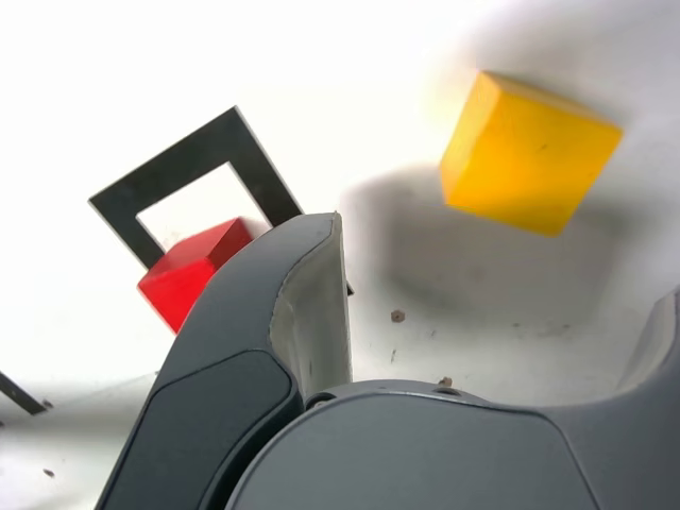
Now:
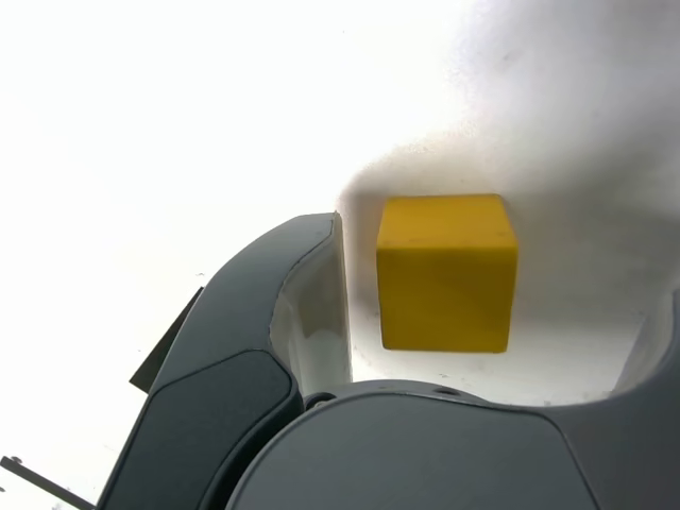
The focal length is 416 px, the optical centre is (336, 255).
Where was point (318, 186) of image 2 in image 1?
[419, 30]
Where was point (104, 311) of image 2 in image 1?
[94, 101]
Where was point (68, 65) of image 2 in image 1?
out of view
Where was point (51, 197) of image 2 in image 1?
out of view
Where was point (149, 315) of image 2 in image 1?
[152, 122]
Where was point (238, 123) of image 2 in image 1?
out of view
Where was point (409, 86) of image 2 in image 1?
out of view
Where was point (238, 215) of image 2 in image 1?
[318, 33]
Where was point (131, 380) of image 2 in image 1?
[90, 199]
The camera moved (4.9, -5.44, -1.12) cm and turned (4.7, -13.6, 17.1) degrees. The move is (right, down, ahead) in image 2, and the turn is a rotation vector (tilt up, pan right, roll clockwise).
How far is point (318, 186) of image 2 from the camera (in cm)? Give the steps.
In image 1: (419, 30)
Lens distortion: small
Corrected for the turn = (419, 30) rotated by (-4.7, 13.6, -17.1) degrees = (453, 32)
Parallax in y = 32 - 186 = -154 px
Pixels from centre = 32 - 255 = -223 px
Depth = (focal length * move down - pixels from centre * move ahead) / parallax = (416 * (-5.44) - (-223) * (-1.12)) / (-154) = (-2263.04 - 249.76) / (-154) = -2512.8 / (-154) = 16.3 cm
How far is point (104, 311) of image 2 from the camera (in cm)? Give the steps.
In image 1: (94, 101)
Lens distortion: small
Corrected for the turn = (94, 101) rotated by (-4.7, 13.6, -17.1) degrees = (190, 206)
Parallax in y = 206 - 311 = -105 px
Pixels from centre = 206 - 255 = -49 px
Depth = (focal length * move down - pixels from centre * move ahead) / parallax = (416 * (-5.44) - (-49) * (-1.12)) / (-105) = (-2263.04 - 54.88) / (-105) = -2317.92 / (-105) = 22.1 cm
